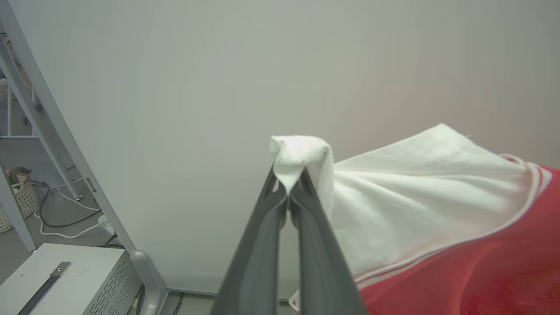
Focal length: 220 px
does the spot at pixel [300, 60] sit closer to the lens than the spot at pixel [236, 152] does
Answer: Yes
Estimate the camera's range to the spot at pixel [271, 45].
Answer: About 10.2 inches
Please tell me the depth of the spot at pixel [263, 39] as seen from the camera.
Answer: About 10.1 inches
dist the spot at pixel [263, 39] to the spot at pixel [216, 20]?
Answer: About 2.4 inches
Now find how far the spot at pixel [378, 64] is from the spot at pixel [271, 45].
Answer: About 5.3 inches
